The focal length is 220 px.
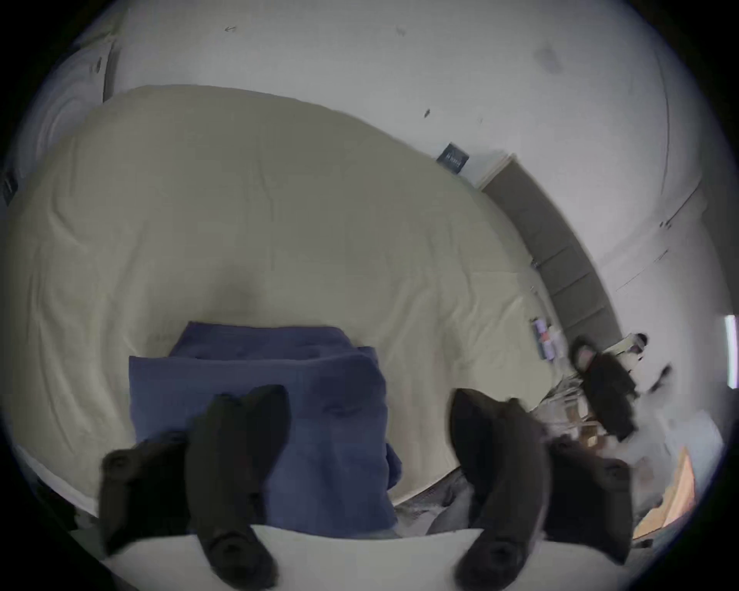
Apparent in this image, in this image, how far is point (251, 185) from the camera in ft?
0.886

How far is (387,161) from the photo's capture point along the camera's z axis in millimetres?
563

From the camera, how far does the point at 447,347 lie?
0.331 metres

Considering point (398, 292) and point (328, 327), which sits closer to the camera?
point (328, 327)

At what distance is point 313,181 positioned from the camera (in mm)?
344

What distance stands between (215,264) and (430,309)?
1.016 feet

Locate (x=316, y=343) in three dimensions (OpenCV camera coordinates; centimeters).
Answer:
(-5.5, 4.8, 21.6)

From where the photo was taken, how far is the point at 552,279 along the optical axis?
76.1 centimetres

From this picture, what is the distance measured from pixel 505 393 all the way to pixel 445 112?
1.187 m

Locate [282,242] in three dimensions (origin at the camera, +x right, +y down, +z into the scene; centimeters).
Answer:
(-11.1, -6.9, 25.7)

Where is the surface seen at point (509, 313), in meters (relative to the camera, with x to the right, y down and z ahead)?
(0.384, 0.046, 0.522)

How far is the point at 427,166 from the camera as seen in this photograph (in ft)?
2.502

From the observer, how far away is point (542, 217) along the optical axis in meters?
0.816

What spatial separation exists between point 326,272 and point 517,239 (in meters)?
1.018

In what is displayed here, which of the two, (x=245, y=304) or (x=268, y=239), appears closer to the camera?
(x=245, y=304)

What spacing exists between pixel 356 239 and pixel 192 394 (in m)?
0.290

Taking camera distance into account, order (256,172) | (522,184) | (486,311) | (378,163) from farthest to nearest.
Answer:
(522,184), (378,163), (486,311), (256,172)

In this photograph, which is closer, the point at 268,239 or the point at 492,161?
the point at 268,239

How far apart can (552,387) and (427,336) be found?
67.2cm

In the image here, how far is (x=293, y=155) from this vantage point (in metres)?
0.357

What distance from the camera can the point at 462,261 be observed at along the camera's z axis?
0.487 m

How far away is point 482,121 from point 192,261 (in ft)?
4.434

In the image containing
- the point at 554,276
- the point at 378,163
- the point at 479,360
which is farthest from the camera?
the point at 554,276
